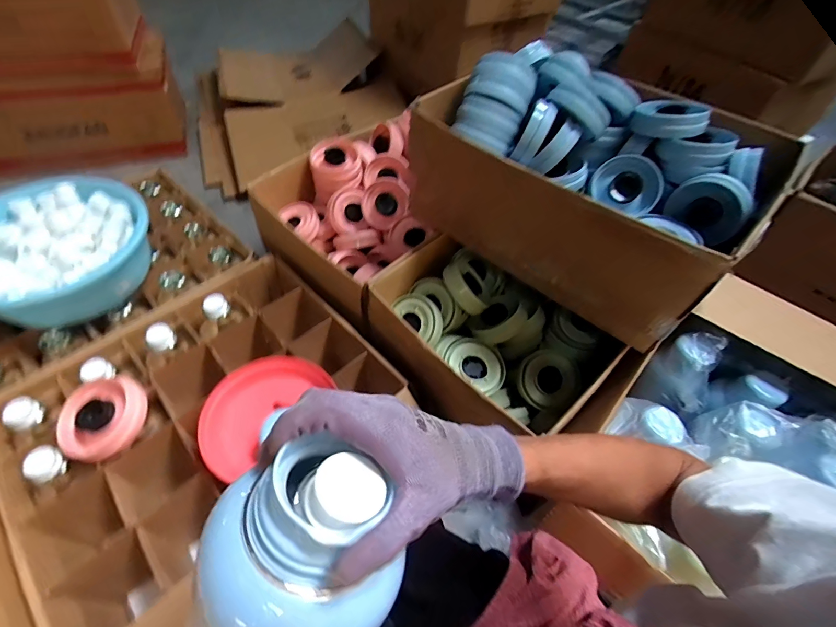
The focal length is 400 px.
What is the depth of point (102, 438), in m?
0.659
